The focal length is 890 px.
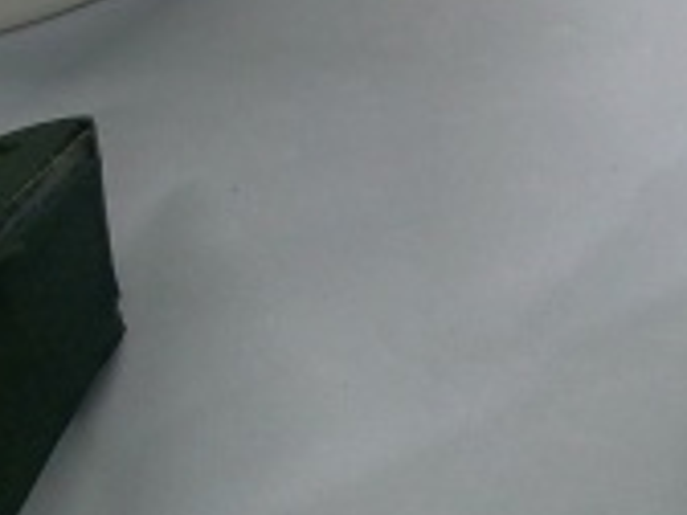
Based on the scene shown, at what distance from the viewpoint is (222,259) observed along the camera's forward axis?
10.6cm

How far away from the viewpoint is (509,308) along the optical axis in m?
0.102

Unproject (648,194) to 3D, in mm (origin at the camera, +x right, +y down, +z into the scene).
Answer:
(37, -8, 107)

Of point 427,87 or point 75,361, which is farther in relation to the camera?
point 427,87

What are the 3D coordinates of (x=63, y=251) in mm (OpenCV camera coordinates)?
(-25, -1, 83)

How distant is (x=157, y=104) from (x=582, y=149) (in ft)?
0.177

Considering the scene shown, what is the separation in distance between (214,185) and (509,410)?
44 mm

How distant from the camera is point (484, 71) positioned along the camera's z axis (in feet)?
0.372

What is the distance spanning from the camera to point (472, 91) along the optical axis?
0.112m

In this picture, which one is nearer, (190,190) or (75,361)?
(75,361)

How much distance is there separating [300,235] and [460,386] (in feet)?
0.084

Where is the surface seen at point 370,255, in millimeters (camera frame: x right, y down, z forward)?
(3, 0, 105)

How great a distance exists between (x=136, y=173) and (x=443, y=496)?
53 mm

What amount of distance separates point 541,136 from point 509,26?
17mm

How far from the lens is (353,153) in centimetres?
11.0

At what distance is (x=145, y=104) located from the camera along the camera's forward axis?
0.114 m

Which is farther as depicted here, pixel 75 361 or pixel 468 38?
pixel 468 38

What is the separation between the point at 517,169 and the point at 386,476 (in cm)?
4.0

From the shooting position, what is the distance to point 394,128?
0.111 m

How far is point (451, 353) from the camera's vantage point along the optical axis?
0.101 m

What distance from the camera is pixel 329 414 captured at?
0.326 feet
